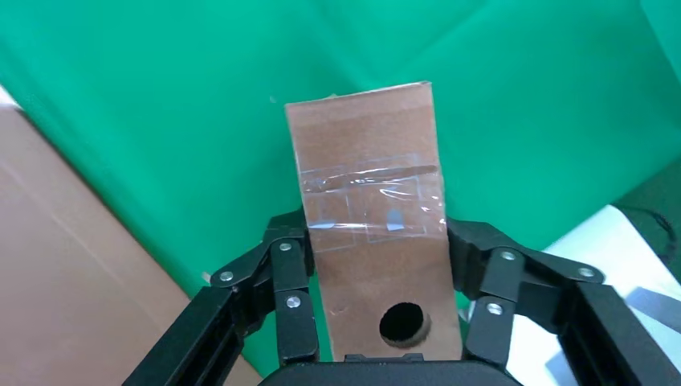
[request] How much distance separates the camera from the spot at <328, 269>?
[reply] About 0.141 m
